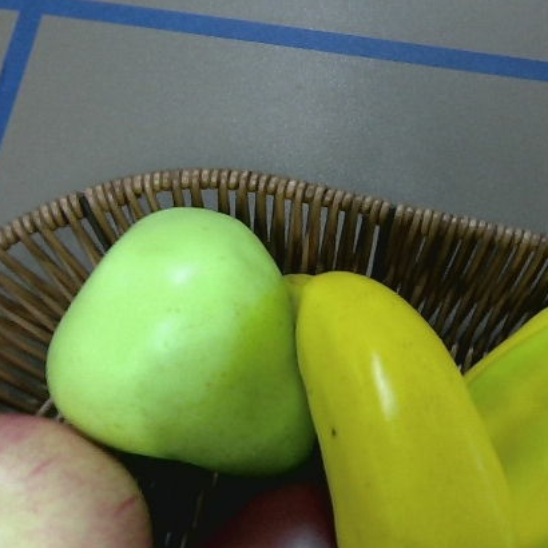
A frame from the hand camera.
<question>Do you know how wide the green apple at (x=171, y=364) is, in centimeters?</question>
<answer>6.7 cm</answer>
